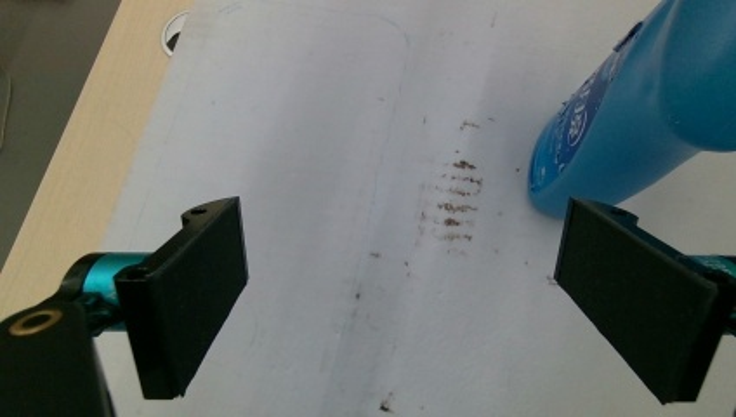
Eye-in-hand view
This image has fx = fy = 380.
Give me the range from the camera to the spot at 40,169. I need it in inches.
Roughly 42.5 in.
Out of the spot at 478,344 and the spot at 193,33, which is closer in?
The spot at 478,344.
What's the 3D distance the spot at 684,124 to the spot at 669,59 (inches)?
Roughly 0.9 in.
